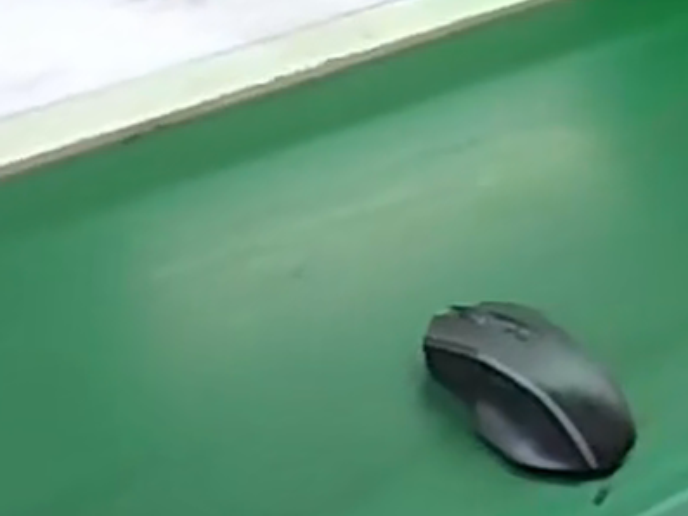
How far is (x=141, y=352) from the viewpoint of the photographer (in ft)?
2.950

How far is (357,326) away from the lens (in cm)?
90.7

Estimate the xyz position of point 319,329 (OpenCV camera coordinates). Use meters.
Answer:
(-0.018, 0.050, 0.908)

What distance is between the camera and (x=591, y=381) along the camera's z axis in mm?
669

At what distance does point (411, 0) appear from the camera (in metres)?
0.996

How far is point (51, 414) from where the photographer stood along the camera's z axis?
0.878m

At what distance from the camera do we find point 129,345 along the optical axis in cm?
89.8

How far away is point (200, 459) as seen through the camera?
89.1 centimetres

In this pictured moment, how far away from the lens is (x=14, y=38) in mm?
977

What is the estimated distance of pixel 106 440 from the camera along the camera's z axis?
885 millimetres
